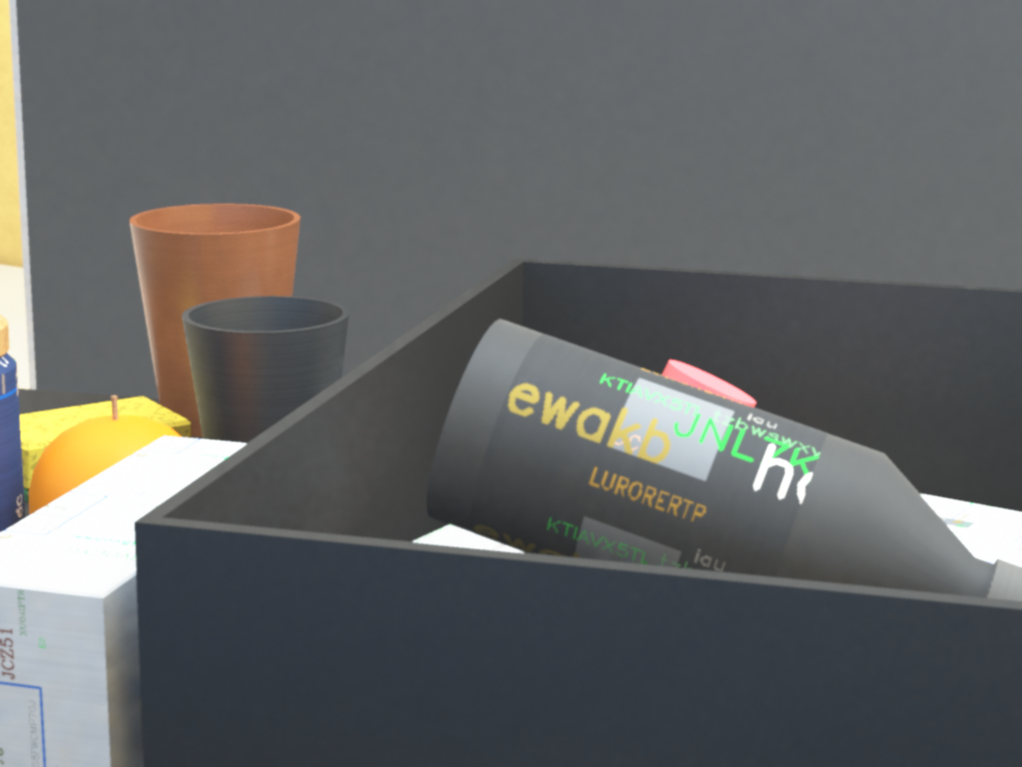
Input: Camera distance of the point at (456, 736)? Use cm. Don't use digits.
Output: sixty-one centimetres
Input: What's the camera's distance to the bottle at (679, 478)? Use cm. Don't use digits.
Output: sixty-six centimetres
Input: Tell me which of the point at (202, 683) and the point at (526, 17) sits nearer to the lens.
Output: the point at (202, 683)
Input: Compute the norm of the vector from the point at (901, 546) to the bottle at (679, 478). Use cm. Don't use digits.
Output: seven centimetres
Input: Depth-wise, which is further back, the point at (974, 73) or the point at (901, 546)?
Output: the point at (974, 73)
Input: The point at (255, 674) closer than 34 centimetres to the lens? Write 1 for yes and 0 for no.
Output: 0
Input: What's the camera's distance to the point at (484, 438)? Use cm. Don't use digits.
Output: sixty-seven centimetres
